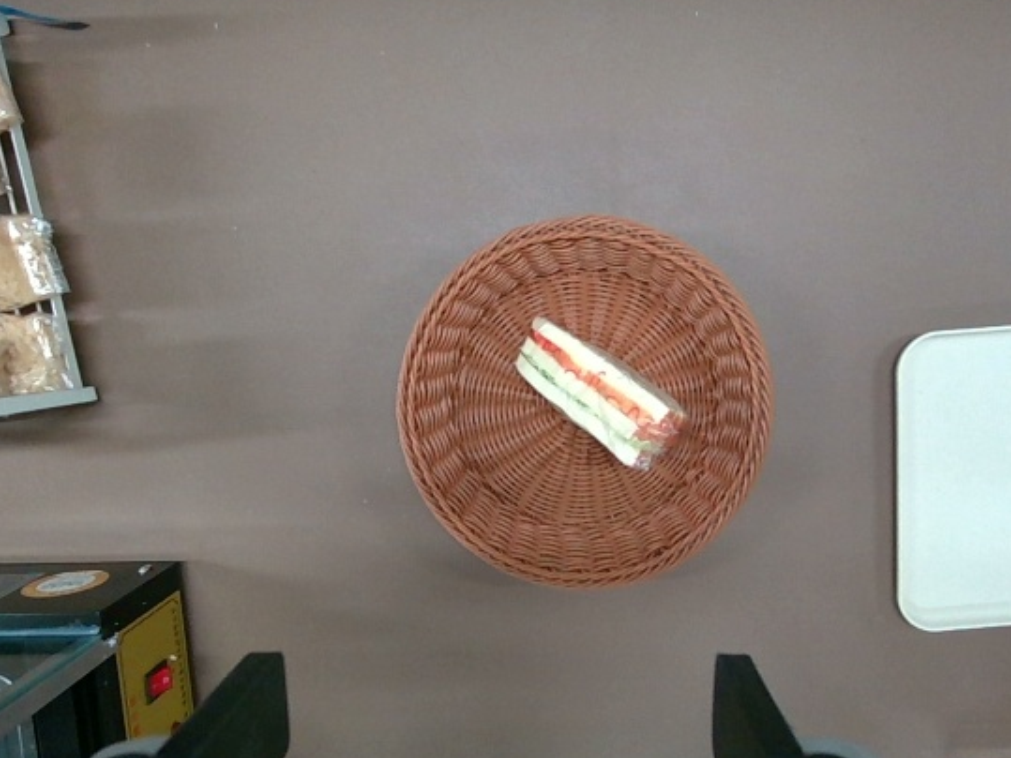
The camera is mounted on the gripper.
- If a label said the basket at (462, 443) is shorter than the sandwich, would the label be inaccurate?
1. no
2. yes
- 2. yes
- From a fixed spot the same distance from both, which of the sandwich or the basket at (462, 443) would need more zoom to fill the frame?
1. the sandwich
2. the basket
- 1. the sandwich
